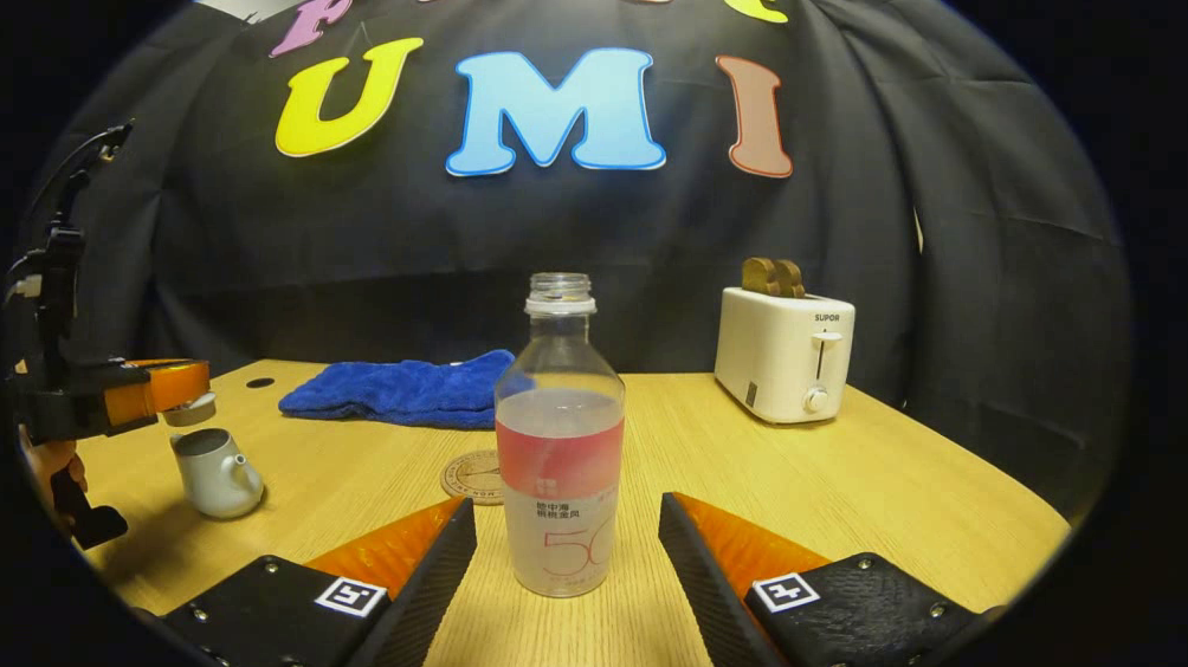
the bottle at x=559, y=392 measured width (mm):
50
which nearer the towel at x=412, y=392 or the bottle at x=559, y=392:
bottle
closer one (the white toaster at x=785, y=335, the round coaster at x=470, y=477):
round coaster
